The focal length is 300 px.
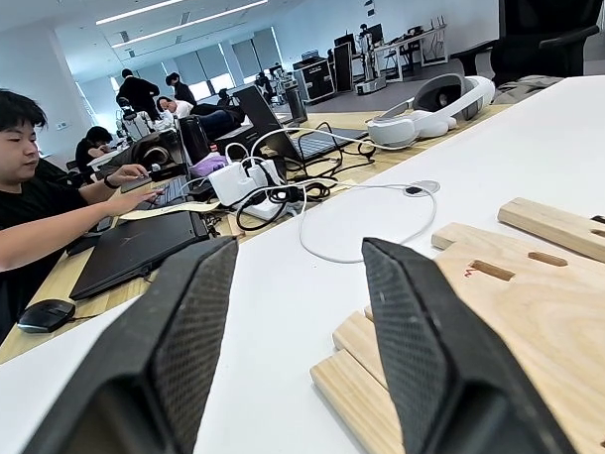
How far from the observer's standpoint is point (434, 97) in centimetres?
84.0

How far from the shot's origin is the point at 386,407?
208 millimetres

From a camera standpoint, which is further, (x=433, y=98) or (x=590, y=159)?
(x=433, y=98)

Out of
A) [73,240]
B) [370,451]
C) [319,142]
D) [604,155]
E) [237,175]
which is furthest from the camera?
[319,142]

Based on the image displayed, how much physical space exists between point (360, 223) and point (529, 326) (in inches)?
11.21

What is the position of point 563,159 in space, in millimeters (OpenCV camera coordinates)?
(403, -104, 470)

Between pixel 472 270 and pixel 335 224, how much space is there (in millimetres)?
247

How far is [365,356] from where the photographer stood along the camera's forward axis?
0.248 meters

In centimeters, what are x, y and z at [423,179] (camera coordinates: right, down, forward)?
(22.2, -8.6, 55.4)

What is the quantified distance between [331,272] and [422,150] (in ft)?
1.521

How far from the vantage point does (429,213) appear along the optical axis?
1.482 ft

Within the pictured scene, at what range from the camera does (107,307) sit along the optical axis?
0.518m

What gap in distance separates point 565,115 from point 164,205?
1015 millimetres

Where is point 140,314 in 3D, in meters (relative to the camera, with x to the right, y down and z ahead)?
(-0.033, 0.018, 0.060)

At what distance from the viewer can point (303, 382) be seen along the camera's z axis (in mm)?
269

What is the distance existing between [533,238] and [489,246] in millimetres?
68

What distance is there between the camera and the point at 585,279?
0.251 metres

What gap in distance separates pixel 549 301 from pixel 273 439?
9.67 inches

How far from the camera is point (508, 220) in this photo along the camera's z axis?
37.6 cm

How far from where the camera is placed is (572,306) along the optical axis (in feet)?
0.755

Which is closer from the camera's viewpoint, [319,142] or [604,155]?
[604,155]

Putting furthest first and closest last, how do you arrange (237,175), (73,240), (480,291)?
(73,240) → (237,175) → (480,291)

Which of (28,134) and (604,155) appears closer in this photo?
(604,155)
